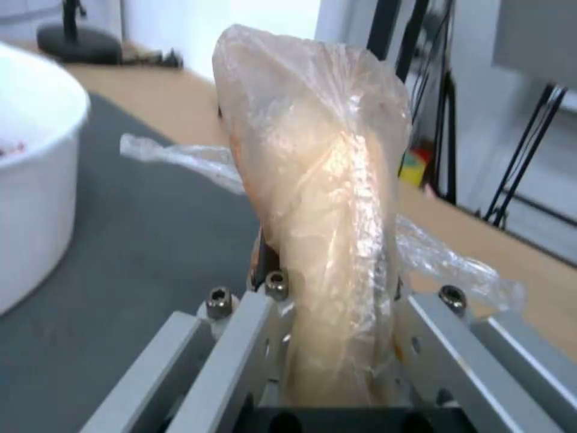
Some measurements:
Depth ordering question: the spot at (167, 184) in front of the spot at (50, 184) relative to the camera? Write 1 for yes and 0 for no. 0
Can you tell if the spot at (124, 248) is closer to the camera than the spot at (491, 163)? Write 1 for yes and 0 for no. 1
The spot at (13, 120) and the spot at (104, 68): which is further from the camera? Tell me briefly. Probably the spot at (104, 68).
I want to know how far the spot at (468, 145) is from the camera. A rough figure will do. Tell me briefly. I'd say 234 cm.
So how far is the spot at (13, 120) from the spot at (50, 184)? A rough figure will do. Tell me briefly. Roughly 15 cm in a straight line.
